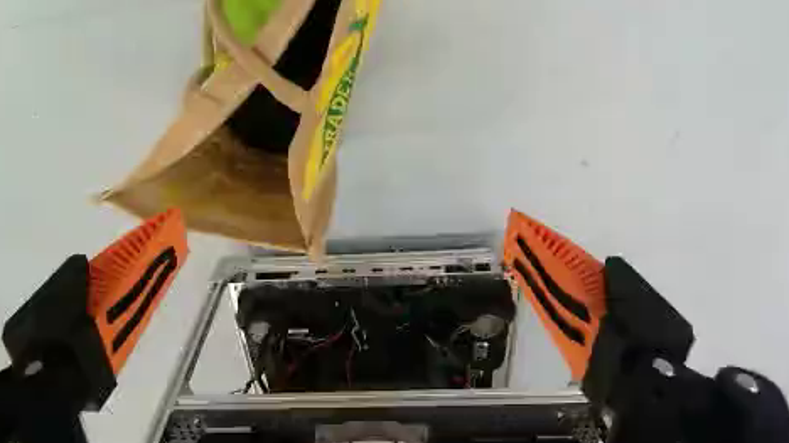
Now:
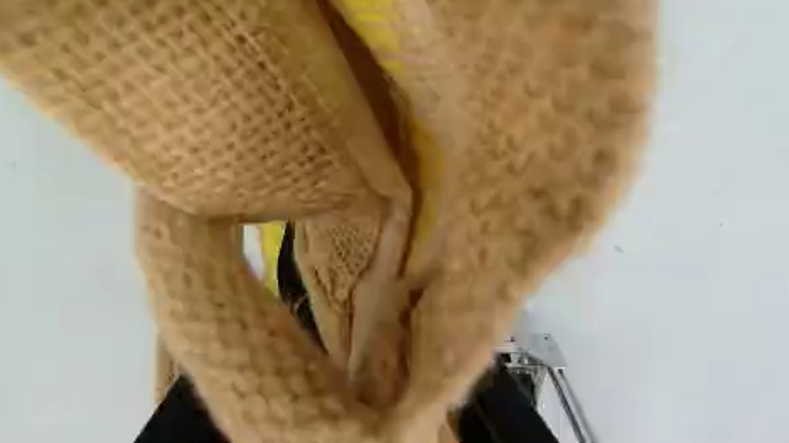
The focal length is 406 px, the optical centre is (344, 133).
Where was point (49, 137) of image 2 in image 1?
[65, 84]
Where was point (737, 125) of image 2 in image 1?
[676, 35]
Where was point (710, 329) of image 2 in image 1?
[681, 243]
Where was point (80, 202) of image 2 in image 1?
[94, 146]
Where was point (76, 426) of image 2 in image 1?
hidden
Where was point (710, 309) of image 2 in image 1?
[678, 221]
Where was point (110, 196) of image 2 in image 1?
[120, 138]
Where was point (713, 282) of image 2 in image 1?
[677, 193]
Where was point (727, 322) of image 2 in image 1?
[696, 235]
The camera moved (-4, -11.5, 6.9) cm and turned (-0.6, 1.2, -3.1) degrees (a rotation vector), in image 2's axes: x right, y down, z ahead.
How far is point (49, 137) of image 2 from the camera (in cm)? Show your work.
Match in image 1: (65, 84)
Lens distortion: small
Without the rotation = (65, 84) rotated by (0.6, -1.2, 3.1) degrees = (55, 63)
Parallax in y = 63 - 137 = -74 px
Pixels from centre = 63 - 133 = -70 px
Depth = (focal length × move down - pixels from centre × move ahead) / parallax = (406 × (-11.5) - (-70) × 6.9) / (-74) = (-4669 - (-483)) / (-74) = -4186 / (-74) = 56.6 cm
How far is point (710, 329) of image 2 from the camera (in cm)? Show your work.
Match in image 1: (681, 243)
Lens distortion: too large to triangulate
Depth ≈ 70.7 cm
